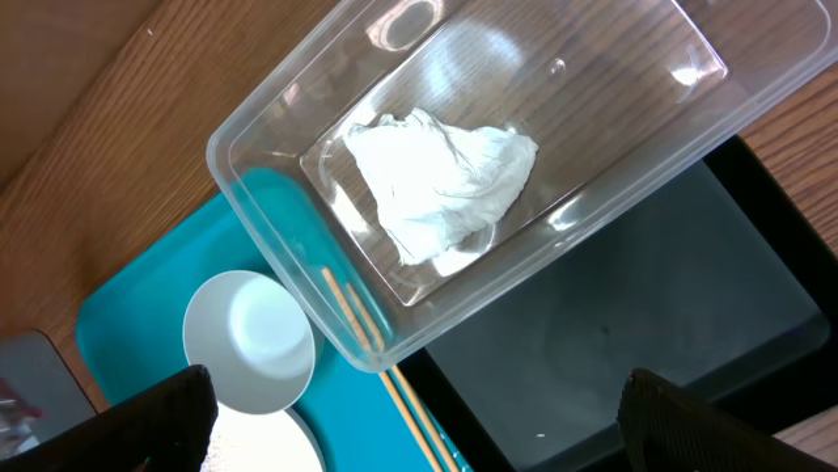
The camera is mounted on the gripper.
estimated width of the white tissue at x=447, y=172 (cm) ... 12
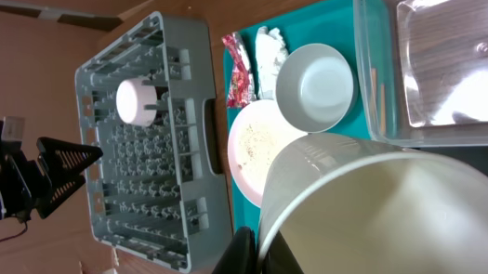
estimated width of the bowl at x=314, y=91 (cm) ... 11
